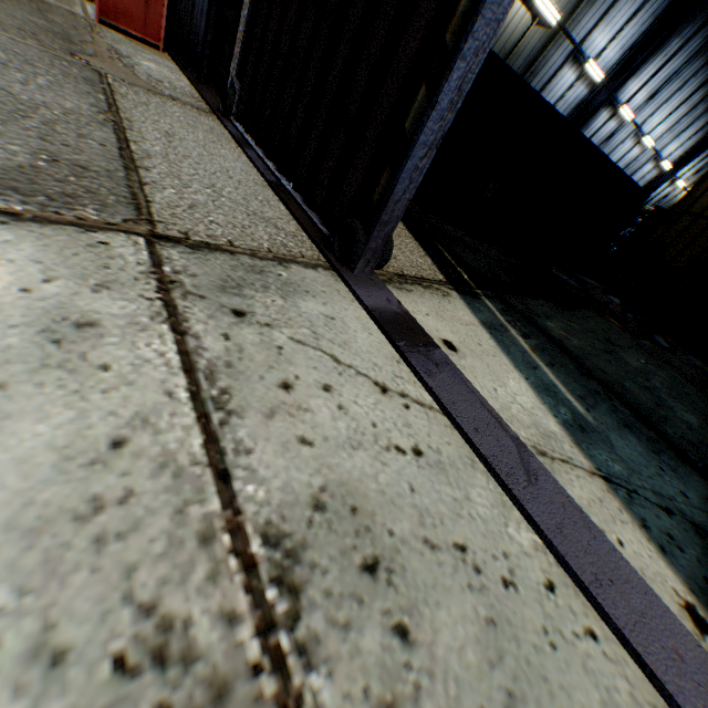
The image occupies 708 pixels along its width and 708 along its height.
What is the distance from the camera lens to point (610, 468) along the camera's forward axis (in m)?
2.77

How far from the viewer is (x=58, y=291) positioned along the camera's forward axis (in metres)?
1.73

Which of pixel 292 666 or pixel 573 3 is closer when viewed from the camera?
pixel 292 666

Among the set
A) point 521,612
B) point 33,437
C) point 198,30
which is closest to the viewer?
point 33,437

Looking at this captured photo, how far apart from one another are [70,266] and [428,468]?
221cm

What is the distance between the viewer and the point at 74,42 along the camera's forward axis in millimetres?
5336

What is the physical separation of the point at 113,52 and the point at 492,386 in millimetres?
8018

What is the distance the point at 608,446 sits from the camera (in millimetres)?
3041

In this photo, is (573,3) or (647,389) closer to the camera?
(647,389)

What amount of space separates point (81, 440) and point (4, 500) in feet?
0.84

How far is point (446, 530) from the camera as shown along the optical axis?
1.67 metres

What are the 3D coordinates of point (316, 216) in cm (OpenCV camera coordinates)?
(-41, -151, 388)

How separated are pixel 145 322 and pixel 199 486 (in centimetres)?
96

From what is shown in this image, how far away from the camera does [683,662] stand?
1631mm

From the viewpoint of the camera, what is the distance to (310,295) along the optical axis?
9.02 ft

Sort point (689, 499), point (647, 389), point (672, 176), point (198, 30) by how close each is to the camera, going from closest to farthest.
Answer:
point (689, 499)
point (647, 389)
point (198, 30)
point (672, 176)

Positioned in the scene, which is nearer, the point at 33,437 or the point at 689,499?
the point at 33,437

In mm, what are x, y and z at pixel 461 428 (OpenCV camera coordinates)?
(684, 473, 2244)

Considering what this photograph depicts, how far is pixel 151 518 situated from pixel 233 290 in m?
1.54

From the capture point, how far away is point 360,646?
3.85 ft

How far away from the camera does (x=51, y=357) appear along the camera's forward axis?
4.79 feet

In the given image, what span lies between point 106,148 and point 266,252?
1.75 metres

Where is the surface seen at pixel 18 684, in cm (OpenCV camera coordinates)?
(-78, 77, 83)
